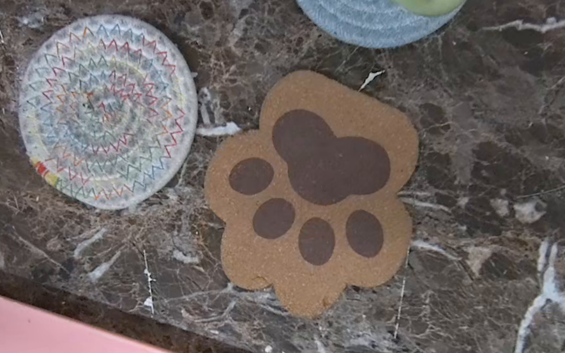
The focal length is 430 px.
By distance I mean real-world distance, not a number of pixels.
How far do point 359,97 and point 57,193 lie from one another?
0.183 meters

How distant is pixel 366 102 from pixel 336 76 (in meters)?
0.024

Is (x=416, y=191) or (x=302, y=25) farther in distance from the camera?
(x=302, y=25)

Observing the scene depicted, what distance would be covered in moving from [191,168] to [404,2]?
0.135 m

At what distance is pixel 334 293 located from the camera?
0.231 metres

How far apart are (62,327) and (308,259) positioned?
14.6 cm

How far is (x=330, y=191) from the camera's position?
0.792 ft

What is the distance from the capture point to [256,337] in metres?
0.231

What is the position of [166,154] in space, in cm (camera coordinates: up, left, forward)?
(1.1, 6.7, 24.6)

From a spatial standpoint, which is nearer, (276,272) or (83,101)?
(276,272)

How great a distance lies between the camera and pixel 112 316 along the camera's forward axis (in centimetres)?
23.4

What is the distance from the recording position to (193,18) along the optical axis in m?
0.269

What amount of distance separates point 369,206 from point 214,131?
9.7 centimetres

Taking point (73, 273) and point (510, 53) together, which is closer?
point (73, 273)

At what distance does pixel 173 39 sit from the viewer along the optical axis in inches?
10.51

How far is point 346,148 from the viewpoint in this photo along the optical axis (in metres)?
0.246

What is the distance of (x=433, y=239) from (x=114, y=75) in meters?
0.201

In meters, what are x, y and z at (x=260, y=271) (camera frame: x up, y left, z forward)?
(-0.050, 0.012, 0.233)

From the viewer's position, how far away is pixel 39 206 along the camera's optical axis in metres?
0.248

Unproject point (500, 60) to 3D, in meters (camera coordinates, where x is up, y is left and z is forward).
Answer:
(0.057, -0.119, 0.261)

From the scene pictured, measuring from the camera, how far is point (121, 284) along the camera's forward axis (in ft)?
0.781
